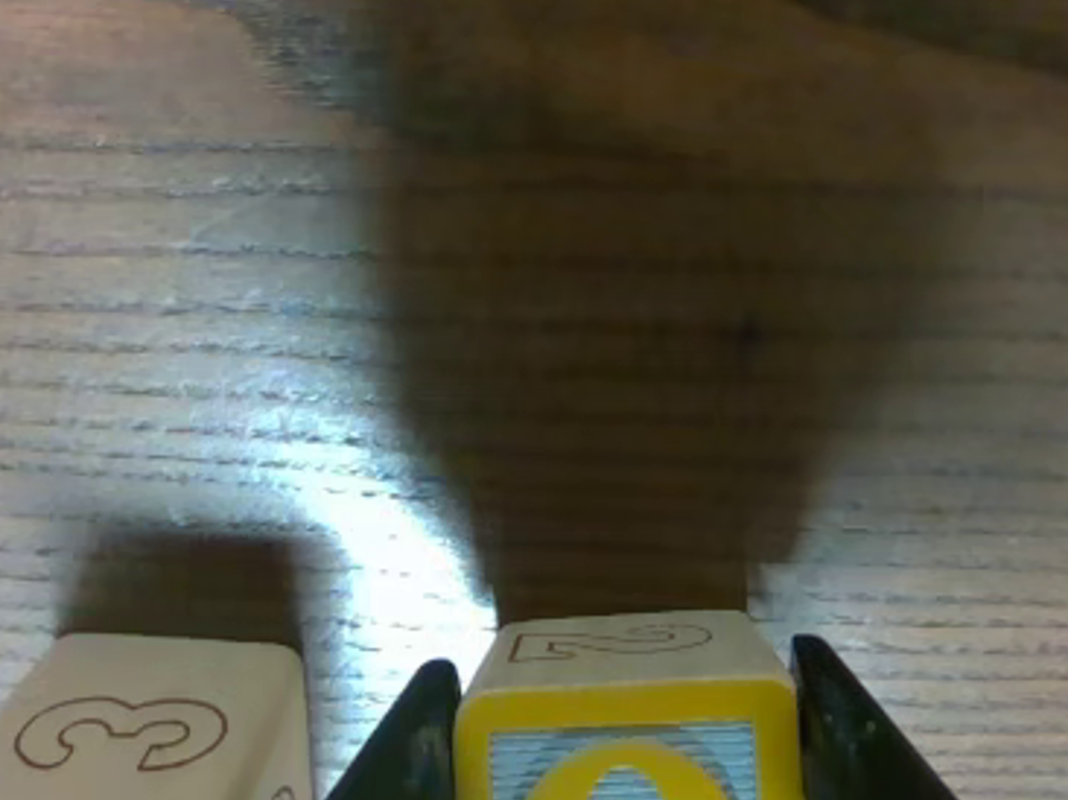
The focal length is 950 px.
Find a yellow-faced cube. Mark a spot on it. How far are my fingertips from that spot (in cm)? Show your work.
Where the fingertips would meet: pixel (598, 737), depth ≈ 9.5 cm
Yellow-faced cube: pixel (625, 725), depth ≈ 8.0 cm
Forward = object depth − fingertip depth = 8.0 − 9.5 = -1.5 cm
Right of the fingertips ≈ 0.2 cm
Down from the fingertips ≈ -0.6 cm
Total distance = √(forward² + right² + down²) = √((-1.5)² + 0.2² + (-0.6)²) = 1.6 cm
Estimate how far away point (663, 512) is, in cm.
10.5
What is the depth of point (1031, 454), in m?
0.103
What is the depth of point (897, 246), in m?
0.095
